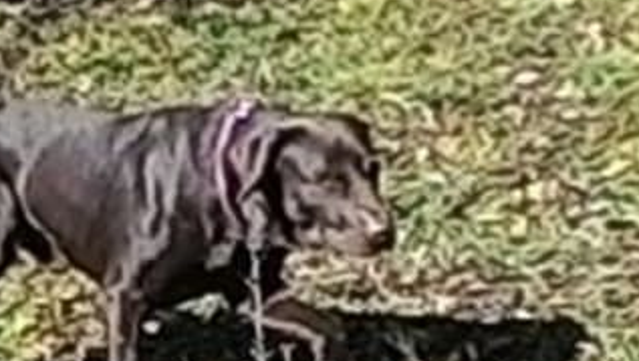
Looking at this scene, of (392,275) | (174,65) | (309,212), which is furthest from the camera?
(174,65)

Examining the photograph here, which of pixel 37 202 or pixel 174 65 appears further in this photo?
pixel 174 65

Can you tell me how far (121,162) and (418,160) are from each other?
1.92 meters

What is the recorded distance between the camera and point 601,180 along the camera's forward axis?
727 centimetres

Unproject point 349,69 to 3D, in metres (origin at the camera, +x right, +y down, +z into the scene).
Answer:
(0.08, -0.31, 8.60)

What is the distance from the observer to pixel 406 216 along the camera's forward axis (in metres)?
7.24

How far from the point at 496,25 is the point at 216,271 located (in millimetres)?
3232

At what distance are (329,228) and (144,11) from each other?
3969mm

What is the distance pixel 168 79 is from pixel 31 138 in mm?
2626

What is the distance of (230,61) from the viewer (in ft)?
28.9

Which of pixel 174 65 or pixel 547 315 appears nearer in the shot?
pixel 547 315

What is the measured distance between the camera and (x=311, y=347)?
594cm

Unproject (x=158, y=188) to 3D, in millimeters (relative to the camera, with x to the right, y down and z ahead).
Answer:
(-303, 15, 5740)

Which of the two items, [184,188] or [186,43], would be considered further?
[186,43]

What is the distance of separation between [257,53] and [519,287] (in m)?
2.41

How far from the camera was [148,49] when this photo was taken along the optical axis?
9.01m

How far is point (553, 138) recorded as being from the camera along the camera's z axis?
302 inches

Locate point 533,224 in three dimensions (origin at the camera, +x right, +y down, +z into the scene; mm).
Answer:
(490, 102, 7047)

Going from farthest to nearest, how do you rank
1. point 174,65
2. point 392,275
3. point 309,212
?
point 174,65 → point 392,275 → point 309,212

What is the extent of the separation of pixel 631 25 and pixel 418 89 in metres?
0.68

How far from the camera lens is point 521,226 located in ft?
23.1

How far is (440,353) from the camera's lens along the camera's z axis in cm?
632

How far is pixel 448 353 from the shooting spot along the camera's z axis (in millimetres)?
6302
